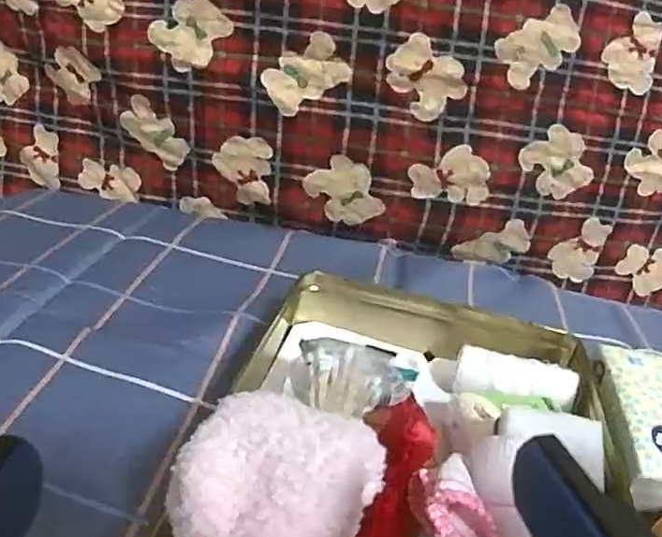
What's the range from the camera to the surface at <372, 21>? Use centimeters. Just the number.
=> 44.5
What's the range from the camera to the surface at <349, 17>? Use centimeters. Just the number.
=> 44.5
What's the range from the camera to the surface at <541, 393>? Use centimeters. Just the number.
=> 32.6
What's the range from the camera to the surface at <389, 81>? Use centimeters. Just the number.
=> 47.3
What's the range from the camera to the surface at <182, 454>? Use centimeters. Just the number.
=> 17.5
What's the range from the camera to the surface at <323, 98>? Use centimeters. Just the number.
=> 48.6
